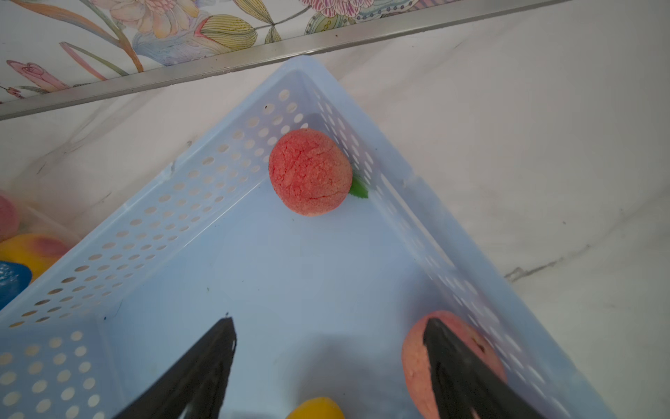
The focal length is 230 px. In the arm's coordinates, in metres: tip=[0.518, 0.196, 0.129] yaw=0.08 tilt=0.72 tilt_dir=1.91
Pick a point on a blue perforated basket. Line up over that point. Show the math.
Blue perforated basket: at (324, 285)
Going straight down, the gripper lands at: (355, 295)
Offset right in the picture ≈ -0.027 m
Offset up in the picture ≈ 0.007 m
Picture right, in the arm's axes = (cos(yaw), sin(yaw)) = (cos(0.08), sin(0.08)) = (0.997, 0.080)
Picture up, in the arm's axes = (-sin(yaw), cos(yaw)) = (-0.080, 0.997)
Move = offset right × picture right + offset up × picture up = -0.027 × (0.997, 0.080) + 0.007 × (-0.080, 0.997) = (-0.027, 0.005) m
Goal = tip + move = (0.518, 0.196) + (-0.027, 0.005) = (0.491, 0.201) m
Distance to move = √((-0.027)² + 0.005²) = 0.027 m
Already lined up (within 0.02 m)? 0.027 ≥ 0.02, so no
